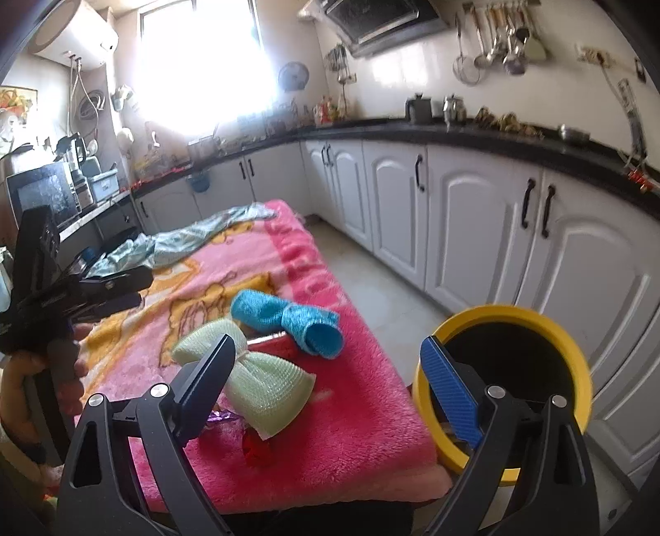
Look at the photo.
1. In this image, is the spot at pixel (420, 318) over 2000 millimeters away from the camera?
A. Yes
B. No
B.
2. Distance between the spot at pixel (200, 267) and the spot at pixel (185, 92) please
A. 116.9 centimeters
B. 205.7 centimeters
B.
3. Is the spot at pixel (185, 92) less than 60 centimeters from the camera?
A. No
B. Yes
A.
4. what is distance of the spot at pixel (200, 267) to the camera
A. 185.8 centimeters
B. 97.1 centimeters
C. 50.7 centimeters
C.
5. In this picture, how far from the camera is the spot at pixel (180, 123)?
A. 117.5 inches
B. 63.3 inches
B.
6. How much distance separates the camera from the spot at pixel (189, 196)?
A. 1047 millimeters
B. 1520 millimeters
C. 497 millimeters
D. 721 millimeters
B.
